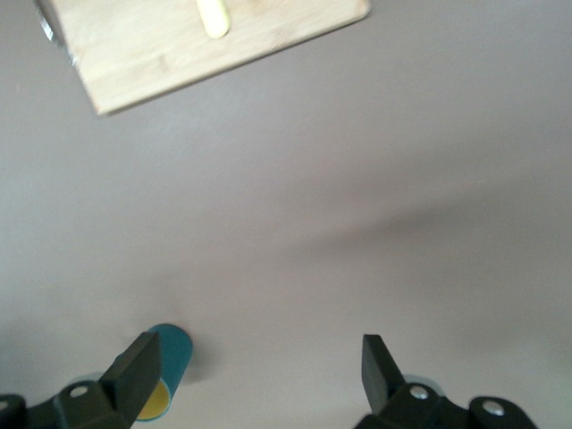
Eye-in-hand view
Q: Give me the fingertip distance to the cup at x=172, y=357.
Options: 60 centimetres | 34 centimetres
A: 34 centimetres
